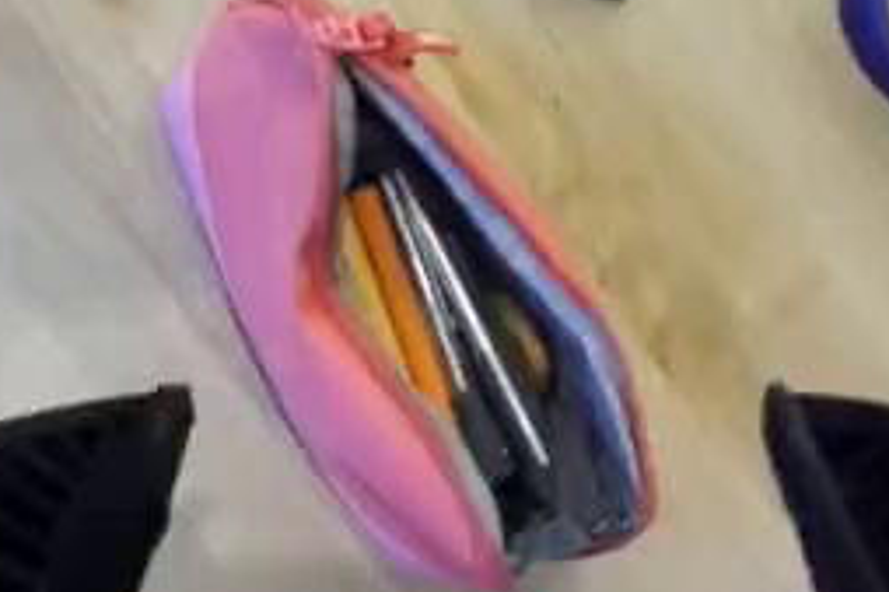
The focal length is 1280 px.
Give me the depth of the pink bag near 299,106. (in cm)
39.6
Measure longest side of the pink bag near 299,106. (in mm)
222
